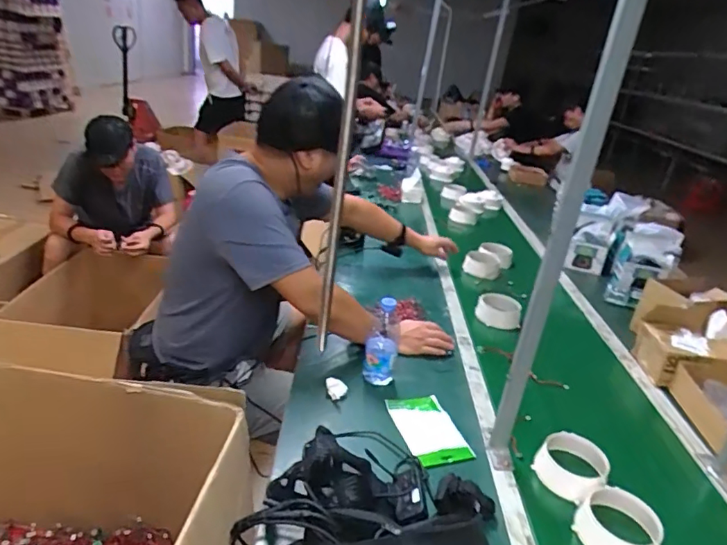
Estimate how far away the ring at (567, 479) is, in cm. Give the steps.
Edge pixels: (543, 442), (604, 484)
Real size ≈ 13.8 cm
Apparent size = √((604 − 543)² + (484 − 442)²) = 74 px
Focal length ≈ 510 px
Depth = focal length × real size / apparent size = 510 × 13.8 / 74 = 95.1 cm
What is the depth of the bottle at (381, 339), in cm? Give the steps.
Edge pixels: (386, 296), (377, 386)
Real size ≈ 19.5 cm
Apparent size = √((386 − 377)² + (386 − 296)²) = 90 px
Depth = focal length × real size / apparent size = 510 × 19.5 / 90 = 110.5 cm
